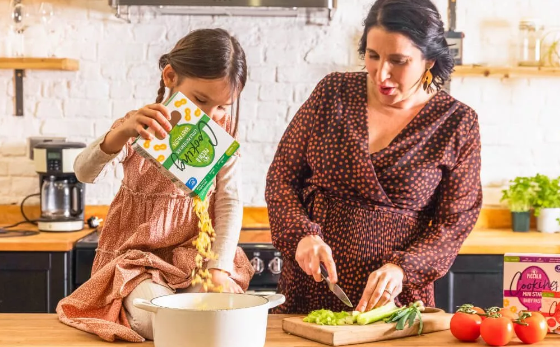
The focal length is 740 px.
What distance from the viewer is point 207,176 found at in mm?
1442

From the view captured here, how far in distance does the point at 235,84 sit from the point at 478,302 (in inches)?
65.6

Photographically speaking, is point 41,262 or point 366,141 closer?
point 366,141

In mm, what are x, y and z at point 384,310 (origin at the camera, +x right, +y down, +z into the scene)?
(227, 297, 1590)

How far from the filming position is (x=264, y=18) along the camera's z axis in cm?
354

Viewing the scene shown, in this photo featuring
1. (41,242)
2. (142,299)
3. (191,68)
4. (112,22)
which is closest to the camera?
(142,299)

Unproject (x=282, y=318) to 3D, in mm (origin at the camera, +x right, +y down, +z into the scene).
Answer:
(5, 341, 1728)

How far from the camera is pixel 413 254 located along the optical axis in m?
1.72

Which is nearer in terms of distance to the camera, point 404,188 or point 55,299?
point 404,188

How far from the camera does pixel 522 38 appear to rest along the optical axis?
11.6 ft

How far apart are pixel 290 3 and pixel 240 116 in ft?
2.21

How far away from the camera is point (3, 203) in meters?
3.54

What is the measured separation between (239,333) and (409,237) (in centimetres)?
69

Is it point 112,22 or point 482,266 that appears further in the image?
point 112,22

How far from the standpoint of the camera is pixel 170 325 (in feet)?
4.34

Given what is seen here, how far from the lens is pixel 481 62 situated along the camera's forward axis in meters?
3.56

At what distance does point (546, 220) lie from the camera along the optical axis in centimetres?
337

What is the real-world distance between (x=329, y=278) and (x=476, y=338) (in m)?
0.33

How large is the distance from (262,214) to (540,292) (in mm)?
2017

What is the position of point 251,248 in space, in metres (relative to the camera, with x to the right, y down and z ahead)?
(-0.11, 0.30, 2.96)

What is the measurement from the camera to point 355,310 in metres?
1.59

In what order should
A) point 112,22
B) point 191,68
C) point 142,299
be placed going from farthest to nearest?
point 112,22
point 191,68
point 142,299

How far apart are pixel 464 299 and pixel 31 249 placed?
1750mm
